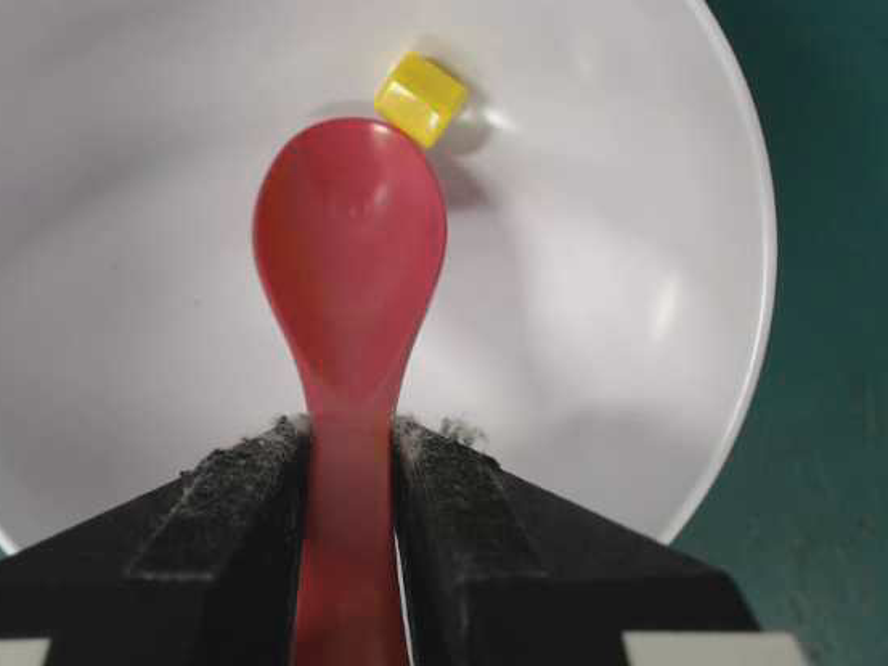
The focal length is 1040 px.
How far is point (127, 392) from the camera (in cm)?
23.2
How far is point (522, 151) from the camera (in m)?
0.228
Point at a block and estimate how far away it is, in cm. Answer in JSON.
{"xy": [418, 100], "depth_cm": 22.2}
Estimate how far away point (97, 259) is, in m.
0.229
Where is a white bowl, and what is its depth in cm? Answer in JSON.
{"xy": [90, 341], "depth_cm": 22.8}
